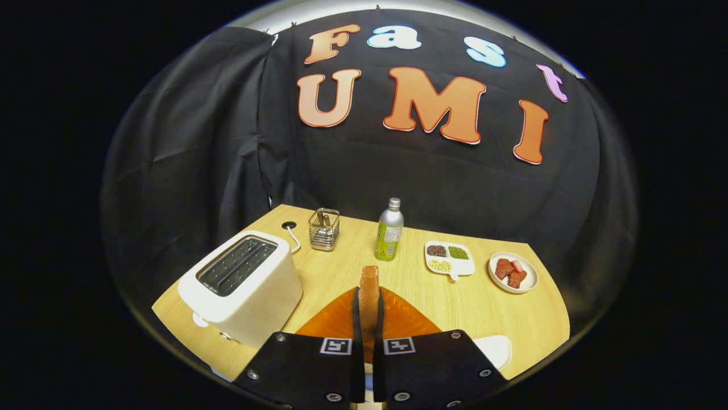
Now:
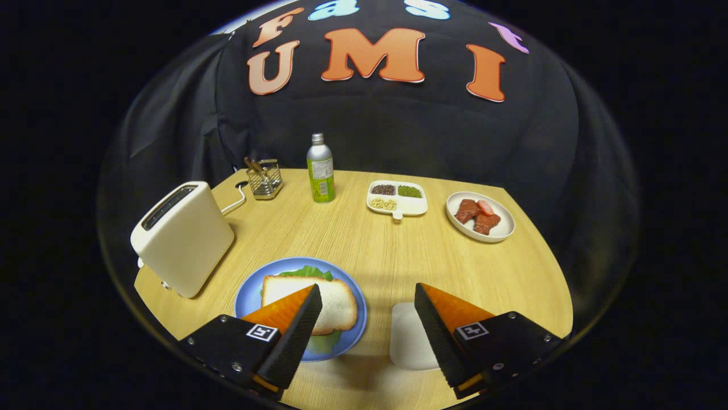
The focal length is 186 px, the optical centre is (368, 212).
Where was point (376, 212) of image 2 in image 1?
[435, 272]
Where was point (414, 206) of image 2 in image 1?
[465, 267]
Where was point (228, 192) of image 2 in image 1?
[275, 231]
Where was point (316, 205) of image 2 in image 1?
[379, 262]
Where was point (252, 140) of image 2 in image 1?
[291, 172]
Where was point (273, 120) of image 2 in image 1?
[321, 157]
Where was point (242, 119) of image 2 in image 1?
[284, 148]
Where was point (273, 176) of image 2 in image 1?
[332, 227]
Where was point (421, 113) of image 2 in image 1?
[471, 174]
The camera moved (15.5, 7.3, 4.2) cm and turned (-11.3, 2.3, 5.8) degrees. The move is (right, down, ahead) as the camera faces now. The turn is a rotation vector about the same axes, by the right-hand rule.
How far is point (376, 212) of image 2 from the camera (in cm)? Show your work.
Match in image 1: (435, 272)
Lens distortion: too large to triangulate
Estimated depth ≈ 45.7 cm
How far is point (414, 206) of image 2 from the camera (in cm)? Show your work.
Match in image 1: (465, 267)
Lens distortion: too large to triangulate
Estimated depth ≈ 46.2 cm
